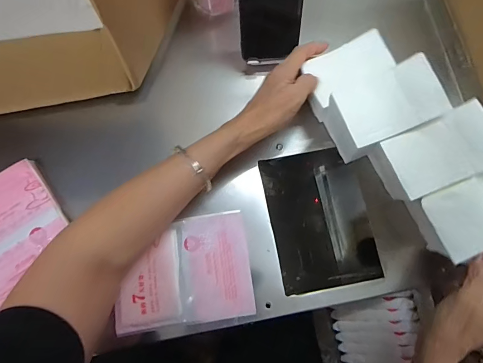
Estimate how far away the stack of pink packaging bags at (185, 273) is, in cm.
37.6
